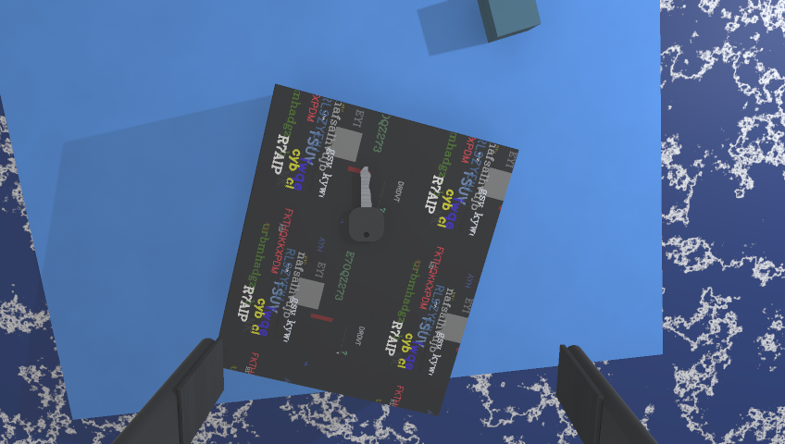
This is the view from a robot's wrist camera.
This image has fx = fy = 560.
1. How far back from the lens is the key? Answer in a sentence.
I'd estimate 39 centimeters.
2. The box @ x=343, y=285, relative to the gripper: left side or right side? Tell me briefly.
Looks like left.
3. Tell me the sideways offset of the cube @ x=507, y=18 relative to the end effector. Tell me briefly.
Something like 9 centimeters to the right.
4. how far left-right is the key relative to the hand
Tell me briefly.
2 centimeters to the left.
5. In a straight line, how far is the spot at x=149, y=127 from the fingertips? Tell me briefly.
About 39 centimeters from the spot at x=149, y=127.
